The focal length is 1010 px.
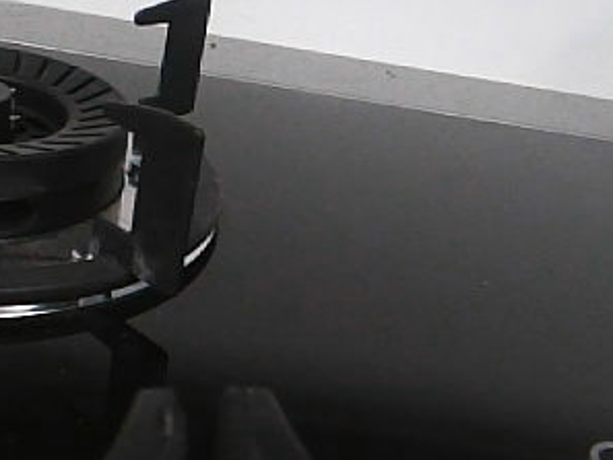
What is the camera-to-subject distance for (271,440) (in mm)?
98

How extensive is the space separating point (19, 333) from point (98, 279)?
0.03 metres

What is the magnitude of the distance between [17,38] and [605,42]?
13.10 inches

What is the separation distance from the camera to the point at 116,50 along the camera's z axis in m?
0.52

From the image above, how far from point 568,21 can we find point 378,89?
12.9 centimetres

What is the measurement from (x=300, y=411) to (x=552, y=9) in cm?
39.4

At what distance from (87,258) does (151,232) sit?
0.078ft

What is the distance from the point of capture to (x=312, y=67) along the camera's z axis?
0.56 m

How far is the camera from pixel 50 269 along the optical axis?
0.920 feet

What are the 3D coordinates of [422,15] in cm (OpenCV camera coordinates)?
(6.6, -12.3, 58.8)

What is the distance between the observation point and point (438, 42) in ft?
1.95

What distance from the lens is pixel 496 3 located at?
58.7cm

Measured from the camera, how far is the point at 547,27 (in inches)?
23.45

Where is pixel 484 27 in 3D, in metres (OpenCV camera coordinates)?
(0.101, -0.117, 0.593)

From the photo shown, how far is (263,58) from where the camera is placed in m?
0.56

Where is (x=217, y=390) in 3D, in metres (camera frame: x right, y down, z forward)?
(-0.009, 0.017, 0.107)

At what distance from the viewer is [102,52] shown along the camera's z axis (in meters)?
0.51
